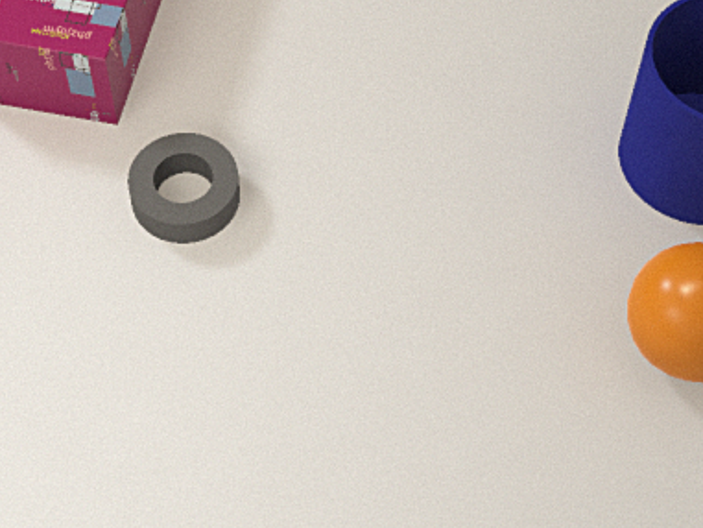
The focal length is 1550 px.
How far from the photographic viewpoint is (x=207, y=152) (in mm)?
834

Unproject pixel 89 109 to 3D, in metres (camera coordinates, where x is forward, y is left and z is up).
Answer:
(0.858, 0.146, 0.086)

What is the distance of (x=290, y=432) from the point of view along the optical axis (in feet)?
2.533

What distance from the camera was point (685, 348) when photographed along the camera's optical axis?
746 mm

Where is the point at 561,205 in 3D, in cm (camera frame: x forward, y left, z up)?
(84.2, -11.4, 3.1)

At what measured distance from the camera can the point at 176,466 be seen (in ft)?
2.501

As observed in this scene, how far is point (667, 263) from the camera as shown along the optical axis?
2.486 feet

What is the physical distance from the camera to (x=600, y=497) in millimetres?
757

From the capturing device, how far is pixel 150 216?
0.813 metres

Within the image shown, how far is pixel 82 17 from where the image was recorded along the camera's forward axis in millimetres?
829

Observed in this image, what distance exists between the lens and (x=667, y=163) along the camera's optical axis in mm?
805
